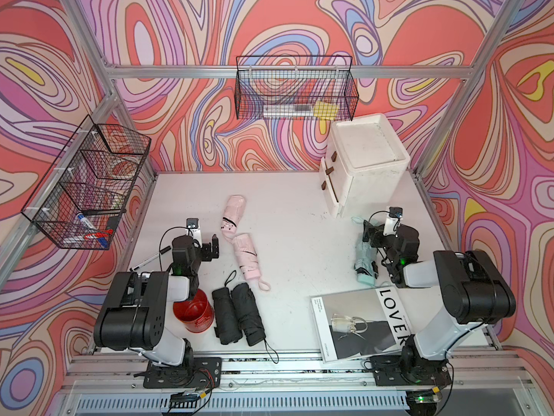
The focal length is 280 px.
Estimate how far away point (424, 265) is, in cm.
64.2
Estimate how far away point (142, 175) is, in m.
1.209
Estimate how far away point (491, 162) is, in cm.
85.2
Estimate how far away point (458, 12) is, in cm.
80.1
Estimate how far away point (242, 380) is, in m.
0.743
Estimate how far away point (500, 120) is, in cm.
82.1
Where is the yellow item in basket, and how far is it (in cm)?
(321, 108), 92.0 cm
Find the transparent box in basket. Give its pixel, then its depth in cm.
(296, 110), 83.8 cm
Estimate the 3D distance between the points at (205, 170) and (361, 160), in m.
0.698
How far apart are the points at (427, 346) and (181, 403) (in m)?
0.630
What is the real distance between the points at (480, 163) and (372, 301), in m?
0.561
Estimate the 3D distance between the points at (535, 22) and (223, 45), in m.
0.841
